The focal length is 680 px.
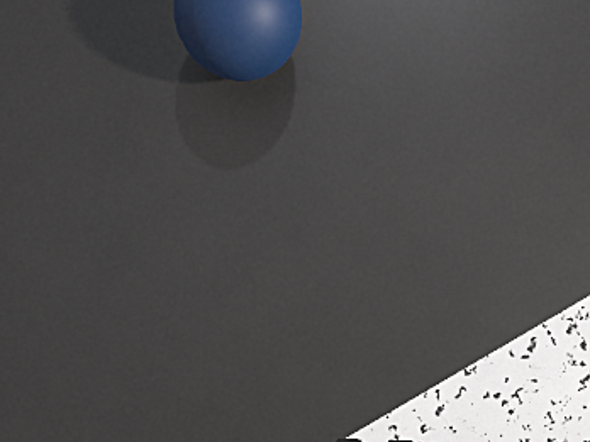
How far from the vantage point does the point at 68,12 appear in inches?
10.66

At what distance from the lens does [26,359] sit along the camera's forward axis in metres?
0.251

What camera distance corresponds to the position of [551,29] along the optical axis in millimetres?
259

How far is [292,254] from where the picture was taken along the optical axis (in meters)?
0.251

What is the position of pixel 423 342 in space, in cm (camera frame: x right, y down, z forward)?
(4.7, 4.5, 24.3)

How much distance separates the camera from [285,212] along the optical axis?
0.832 ft

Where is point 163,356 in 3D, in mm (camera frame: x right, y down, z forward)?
(-47, 49, 248)

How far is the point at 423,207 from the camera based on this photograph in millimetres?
251

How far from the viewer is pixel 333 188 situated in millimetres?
254

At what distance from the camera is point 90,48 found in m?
0.268
